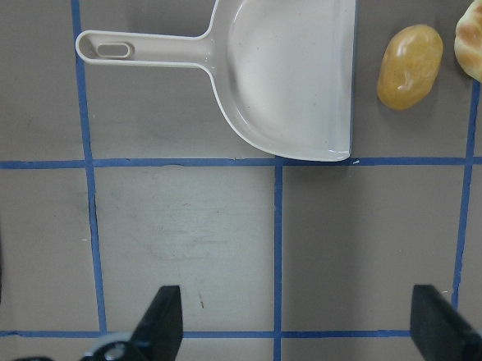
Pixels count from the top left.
Input: Give the straight-line distance between the beige dustpan at (287, 74) and the tool tip. A rough figure will do. Reply in plain English. Write "missing" for anything that's not in the picture.
Output: The distance separating the beige dustpan at (287, 74) from the fingertips is 35 centimeters.
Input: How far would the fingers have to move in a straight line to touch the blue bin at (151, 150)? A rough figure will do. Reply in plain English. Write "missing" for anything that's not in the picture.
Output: missing
